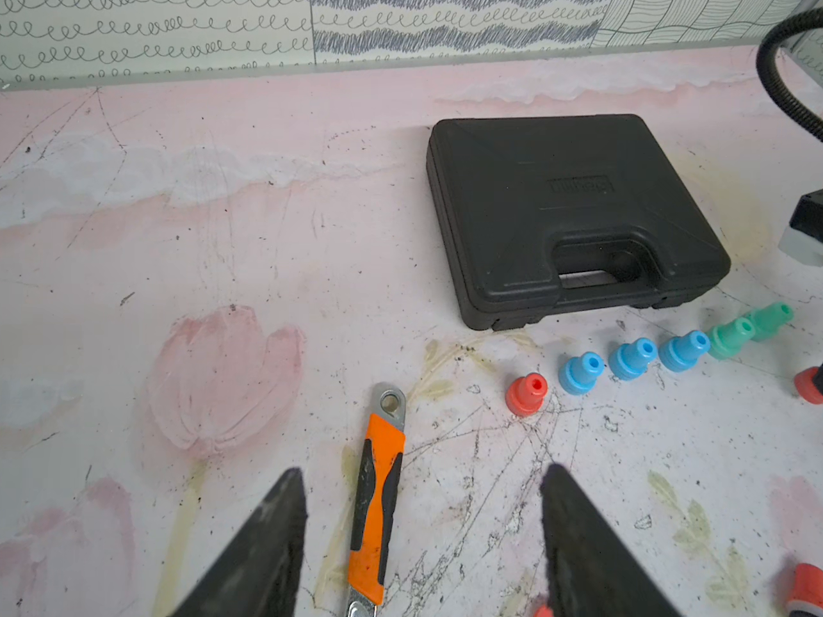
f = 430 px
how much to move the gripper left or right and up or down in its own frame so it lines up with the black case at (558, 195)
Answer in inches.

It's 4.6 in right and 1.7 in down.

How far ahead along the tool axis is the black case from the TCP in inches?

11.5 in.

